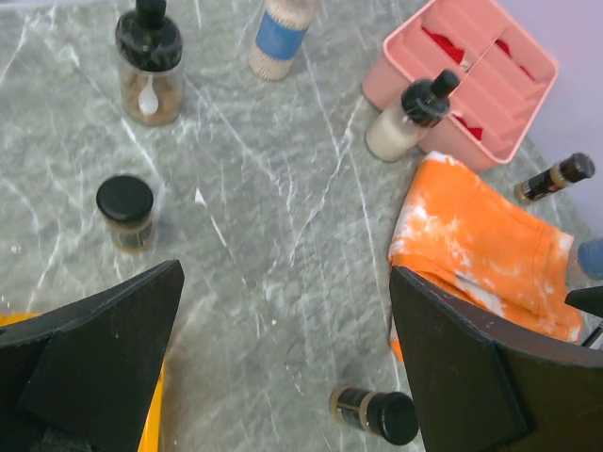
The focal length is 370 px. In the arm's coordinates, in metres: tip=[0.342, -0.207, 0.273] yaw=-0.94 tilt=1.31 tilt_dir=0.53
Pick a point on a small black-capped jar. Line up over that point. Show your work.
Small black-capped jar: at (124, 198)
Spot straight below the gripper: (207, 339)
Error right in the image ≈ -0.086 m
Error up in the image ≈ 0.090 m
Image right, in the arm's axes = (cos(yaw), sin(yaw)) = (cos(-0.94), sin(-0.94)) = (0.590, -0.808)
Image up, in the arm's axes = (-sin(yaw), cos(yaw)) = (0.808, 0.590)
Move = error right × image right + error up × image up = -0.086 × (0.590, -0.808) + 0.090 × (0.808, 0.590) = (0.022, 0.123) m
Goal = tip + move = (0.342, -0.207) + (0.022, 0.123) = (0.364, -0.084) m
Distance to move = √(0.022² + 0.123²) = 0.125 m
Lined up before moving (within 0.02 m)? 0.125 ≥ 0.02, so no
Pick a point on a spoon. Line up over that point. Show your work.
Spoon: at (147, 98)
Spot straight below the gripper: (207, 339)
Error right in the image ≈ -0.095 m
Error up in the image ≈ 0.234 m
Image right, in the arm's axes = (cos(yaw), sin(yaw)) = (cos(-0.94), sin(-0.94)) = (0.590, -0.808)
Image up, in the arm's axes = (-sin(yaw), cos(yaw)) = (0.808, 0.590)
Move = error right × image right + error up × image up = -0.095 × (0.590, -0.808) + 0.234 × (0.808, 0.590) = (0.133, 0.215) m
Goal = tip + move = (0.342, -0.207) + (0.133, 0.215) = (0.475, 0.008) m
Distance to move = √(0.133² + 0.215²) = 0.253 m
Lined up before moving (within 0.02 m)? 0.253 ≥ 0.02, so no
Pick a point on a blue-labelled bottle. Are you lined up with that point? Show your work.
Blue-labelled bottle: at (285, 23)
Spot straight below the gripper: (207, 339)
Error right in the image ≈ 0.036 m
Error up in the image ≈ 0.340 m
Image right, in the arm's axes = (cos(yaw), sin(yaw)) = (cos(-0.94), sin(-0.94)) = (0.590, -0.808)
Image up, in the arm's axes = (-sin(yaw), cos(yaw)) = (0.808, 0.590)
Move = error right × image right + error up × image up = 0.036 × (0.590, -0.808) + 0.340 × (0.808, 0.590) = (0.296, 0.172) m
Goal = tip + move = (0.342, -0.207) + (0.296, 0.172) = (0.638, -0.035) m
Distance to move = √(0.296² + 0.172²) = 0.342 m
Lined up (within 0.02 m)? 0.342 ≥ 0.02, so no
